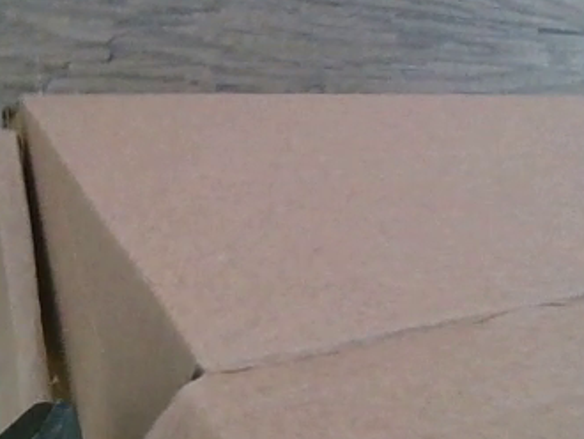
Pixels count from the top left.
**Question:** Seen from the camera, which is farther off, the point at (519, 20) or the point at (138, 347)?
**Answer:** point at (519, 20)

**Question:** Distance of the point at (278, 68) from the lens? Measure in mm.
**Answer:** 218

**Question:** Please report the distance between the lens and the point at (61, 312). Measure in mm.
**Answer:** 128

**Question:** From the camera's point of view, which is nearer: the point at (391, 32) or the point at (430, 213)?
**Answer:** point at (430, 213)

